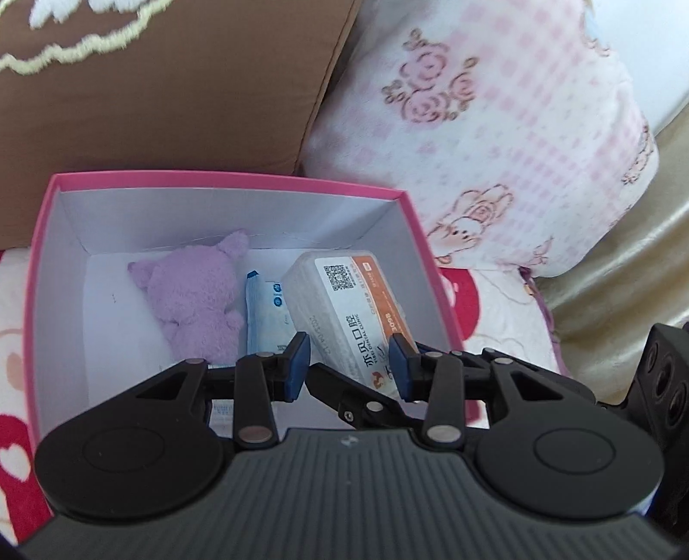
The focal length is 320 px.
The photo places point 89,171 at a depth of 0.156 metres.
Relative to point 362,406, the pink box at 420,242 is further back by 0.148 metres.
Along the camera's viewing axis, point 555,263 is 0.511 metres out.
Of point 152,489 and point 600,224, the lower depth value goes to point 152,489.
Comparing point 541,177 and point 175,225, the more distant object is point 541,177.
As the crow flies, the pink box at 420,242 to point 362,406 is 0.175 metres.
